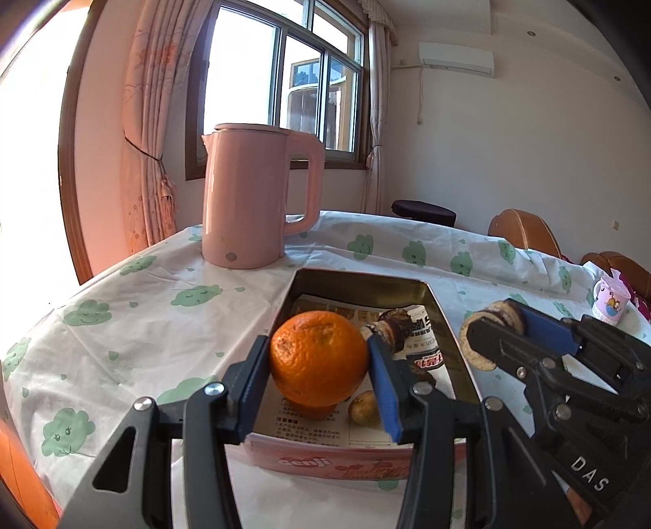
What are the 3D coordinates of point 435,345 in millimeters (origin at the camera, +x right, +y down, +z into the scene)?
(115, 66, 219)

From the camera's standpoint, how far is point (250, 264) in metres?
0.368

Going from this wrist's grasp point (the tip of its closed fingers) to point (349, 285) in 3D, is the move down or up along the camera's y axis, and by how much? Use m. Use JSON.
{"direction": "up", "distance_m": 0.027}

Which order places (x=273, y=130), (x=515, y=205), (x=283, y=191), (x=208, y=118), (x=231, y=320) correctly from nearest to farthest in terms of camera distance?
1. (x=231, y=320)
2. (x=273, y=130)
3. (x=283, y=191)
4. (x=208, y=118)
5. (x=515, y=205)

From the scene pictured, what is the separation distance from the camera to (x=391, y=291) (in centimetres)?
28.0

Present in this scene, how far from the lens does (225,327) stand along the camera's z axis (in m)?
0.244

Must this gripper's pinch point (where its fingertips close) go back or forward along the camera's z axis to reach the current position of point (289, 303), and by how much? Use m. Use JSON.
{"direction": "forward", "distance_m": 0.123}

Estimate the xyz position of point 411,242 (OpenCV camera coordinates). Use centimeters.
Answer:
(16.7, -6.4, 42.4)

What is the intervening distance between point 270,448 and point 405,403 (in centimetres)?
7.8

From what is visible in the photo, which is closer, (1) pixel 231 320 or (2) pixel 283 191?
(1) pixel 231 320

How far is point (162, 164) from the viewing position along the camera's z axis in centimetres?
75.2

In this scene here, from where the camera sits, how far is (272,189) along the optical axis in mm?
348

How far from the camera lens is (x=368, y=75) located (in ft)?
5.785

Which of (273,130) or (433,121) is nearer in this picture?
(273,130)

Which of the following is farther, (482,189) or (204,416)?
(482,189)

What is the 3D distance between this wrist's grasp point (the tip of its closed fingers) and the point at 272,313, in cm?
15.1

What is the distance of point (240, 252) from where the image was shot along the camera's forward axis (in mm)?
358

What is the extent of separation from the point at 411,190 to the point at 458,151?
685 millimetres

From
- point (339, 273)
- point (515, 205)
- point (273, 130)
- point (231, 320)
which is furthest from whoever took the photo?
point (515, 205)

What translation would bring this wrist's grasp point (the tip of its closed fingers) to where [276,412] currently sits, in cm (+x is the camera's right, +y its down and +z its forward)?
(-3.1, 6.3, 3.1)

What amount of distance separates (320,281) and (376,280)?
0.209 feet

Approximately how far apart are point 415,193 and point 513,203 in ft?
3.547

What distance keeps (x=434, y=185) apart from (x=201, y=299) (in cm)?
255.9

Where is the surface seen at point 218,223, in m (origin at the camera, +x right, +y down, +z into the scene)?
(-0.149, -0.082, 0.342)

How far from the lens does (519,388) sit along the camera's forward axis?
17.0 cm

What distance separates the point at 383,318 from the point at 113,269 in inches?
14.94

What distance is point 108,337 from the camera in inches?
7.31
